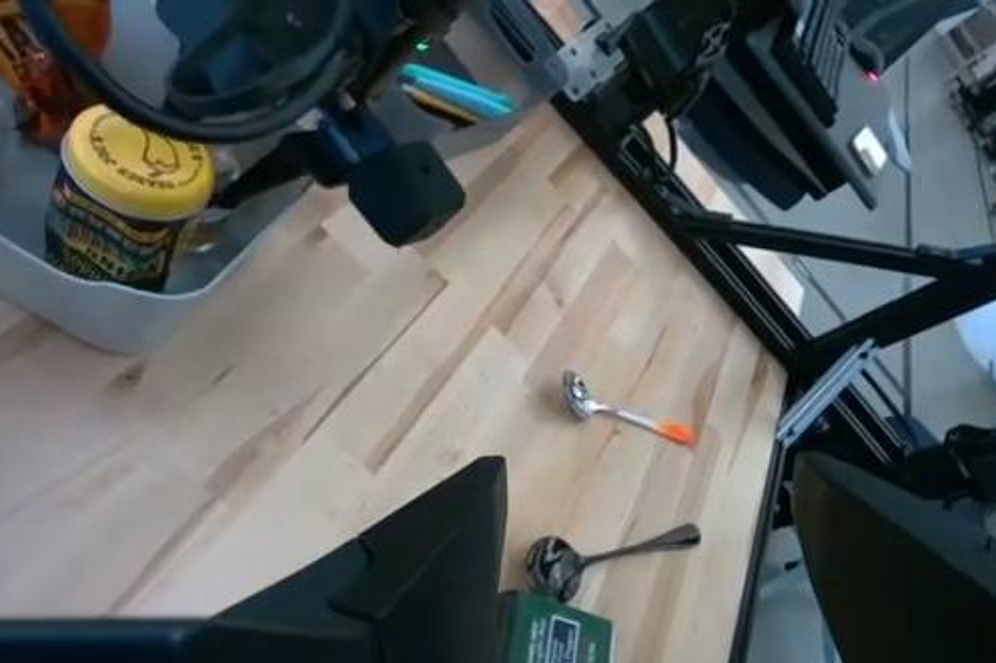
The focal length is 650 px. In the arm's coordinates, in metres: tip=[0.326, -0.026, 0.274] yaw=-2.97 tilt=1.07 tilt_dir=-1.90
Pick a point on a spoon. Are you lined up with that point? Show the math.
Spoon: at (556, 563)
Where the gripper would land, going straight down: (207, 649)
Offset right in the picture ≈ 0.190 m
Offset up in the picture ≈ 0.067 m
Picture right, in the arm's axes = (cos(yaw), sin(yaw)) = (cos(-2.97), sin(-2.97)) = (-0.985, -0.171)
Picture up, in the arm's axes = (-sin(yaw), cos(yaw)) = (0.171, -0.985)
Move = offset right × picture right + offset up × picture up = 0.190 × (-0.985, -0.171) + 0.067 × (0.171, -0.985) = (-0.176, -0.098) m
Goal = tip + move = (0.326, -0.026) + (-0.176, -0.098) = (0.150, -0.124) m
Length of the move = √((-0.176)² + (-0.098)²) = 0.201 m
Lined up (within 0.02 m)? 0.201 ≥ 0.02, so no
